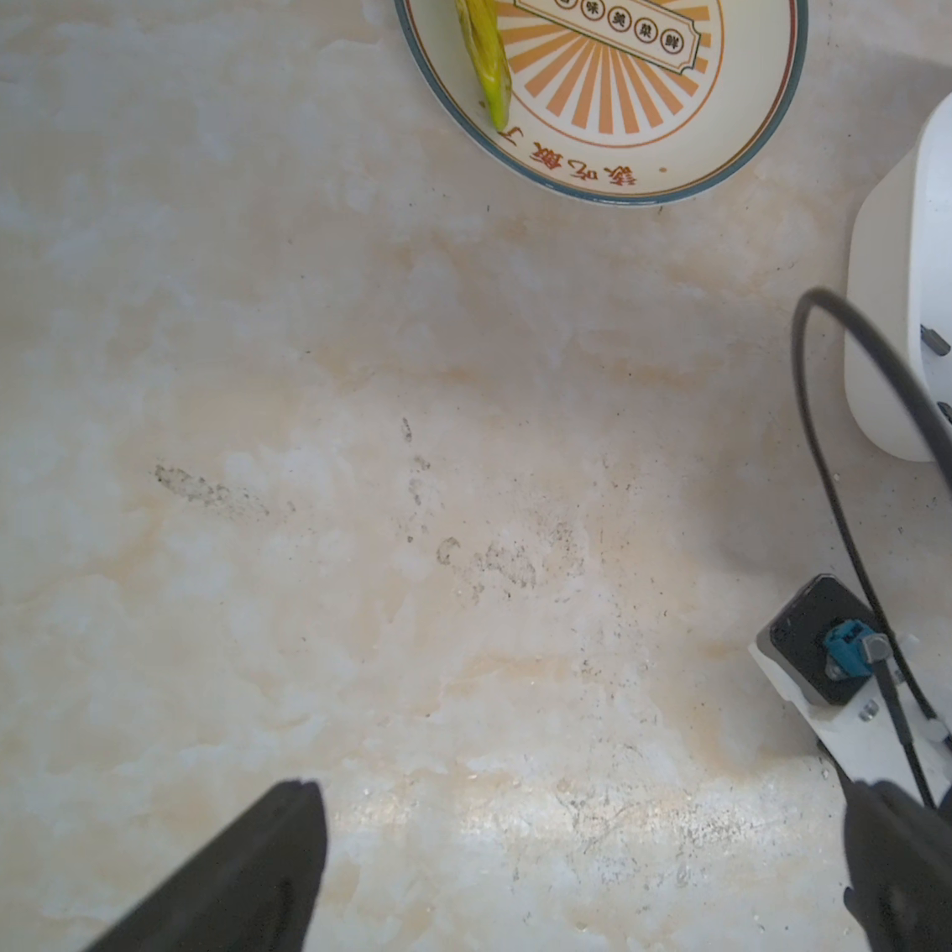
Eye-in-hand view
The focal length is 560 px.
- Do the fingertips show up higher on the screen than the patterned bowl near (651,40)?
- No.
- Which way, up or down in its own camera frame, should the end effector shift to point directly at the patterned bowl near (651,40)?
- Up.
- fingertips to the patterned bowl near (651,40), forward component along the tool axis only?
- About 28.0 cm.
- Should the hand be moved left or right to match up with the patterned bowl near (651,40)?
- Right.
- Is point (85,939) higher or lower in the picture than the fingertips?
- Lower.
